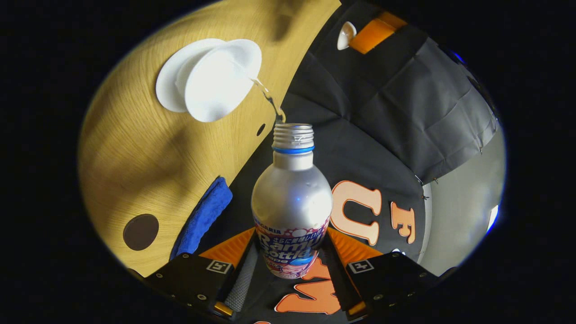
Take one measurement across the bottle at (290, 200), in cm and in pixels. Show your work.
True size ≈ 5.6 cm
Edge pixels: (251, 197), (332, 204)
Apparent size = √((332 - 251)² + (204 - 197)²) = 81 px
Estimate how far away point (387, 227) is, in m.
0.568
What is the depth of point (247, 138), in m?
0.451
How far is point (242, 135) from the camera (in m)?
0.392
